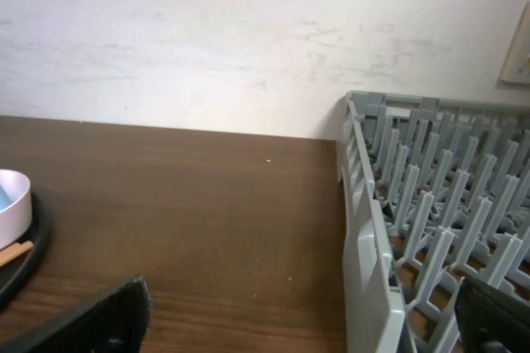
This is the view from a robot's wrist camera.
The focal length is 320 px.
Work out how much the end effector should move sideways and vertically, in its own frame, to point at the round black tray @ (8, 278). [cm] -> Left 26.8cm, down 13.6cm.
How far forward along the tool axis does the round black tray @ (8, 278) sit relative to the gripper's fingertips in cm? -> Roughly 15.1cm.
